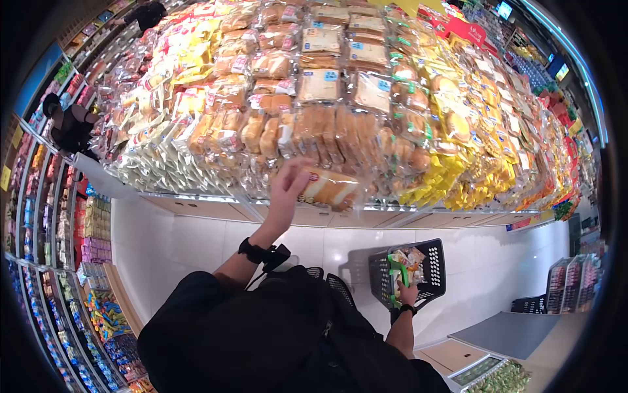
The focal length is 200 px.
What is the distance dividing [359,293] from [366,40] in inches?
58.48

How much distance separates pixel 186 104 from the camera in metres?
0.53

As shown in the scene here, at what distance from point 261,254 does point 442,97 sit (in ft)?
2.09

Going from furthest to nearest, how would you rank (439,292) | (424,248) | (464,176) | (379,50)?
1. (424,248)
2. (439,292)
3. (464,176)
4. (379,50)

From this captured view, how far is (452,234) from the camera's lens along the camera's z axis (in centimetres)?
156.5

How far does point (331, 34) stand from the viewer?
49.7 centimetres

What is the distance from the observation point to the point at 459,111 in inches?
16.60

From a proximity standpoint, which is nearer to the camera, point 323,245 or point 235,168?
point 235,168

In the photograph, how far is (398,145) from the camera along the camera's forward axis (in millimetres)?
484

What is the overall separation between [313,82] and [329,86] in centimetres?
4.8

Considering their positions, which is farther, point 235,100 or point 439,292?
point 439,292

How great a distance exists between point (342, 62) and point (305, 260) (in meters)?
1.30

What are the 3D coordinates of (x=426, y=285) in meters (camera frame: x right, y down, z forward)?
(0.798, 0.609, 1.068)

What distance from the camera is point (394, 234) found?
150.5cm

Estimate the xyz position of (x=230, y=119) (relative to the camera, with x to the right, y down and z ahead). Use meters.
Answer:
(-0.207, -0.204, 0.492)

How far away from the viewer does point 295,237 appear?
4.744 feet

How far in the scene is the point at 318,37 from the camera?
499 millimetres

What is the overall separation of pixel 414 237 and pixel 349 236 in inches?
23.67

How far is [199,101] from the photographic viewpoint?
0.53 metres

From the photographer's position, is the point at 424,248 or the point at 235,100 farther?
the point at 424,248

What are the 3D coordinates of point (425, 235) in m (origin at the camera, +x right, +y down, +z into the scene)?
(1.051, 0.364, 1.532)

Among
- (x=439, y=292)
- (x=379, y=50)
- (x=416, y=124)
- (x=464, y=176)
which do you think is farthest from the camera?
(x=439, y=292)

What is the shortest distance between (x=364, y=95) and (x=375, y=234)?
4.003ft
